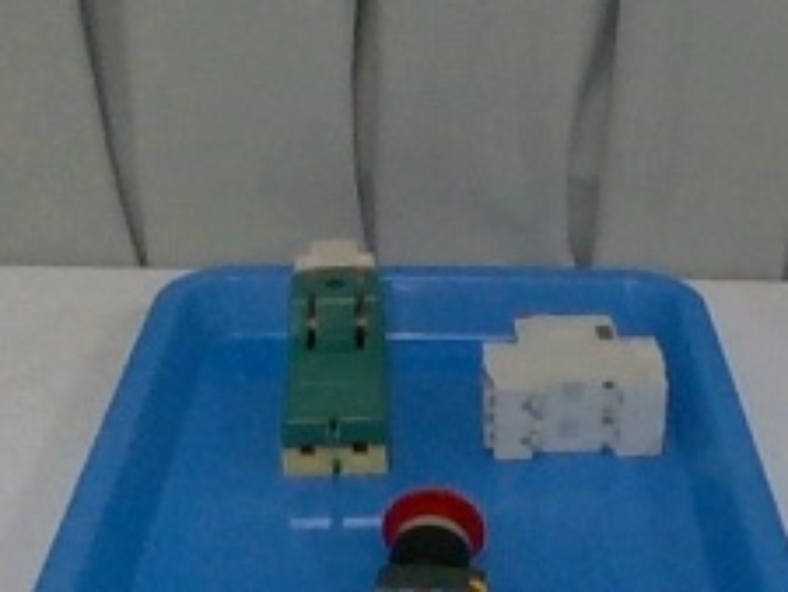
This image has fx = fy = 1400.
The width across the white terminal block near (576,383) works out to 0.08 metres.
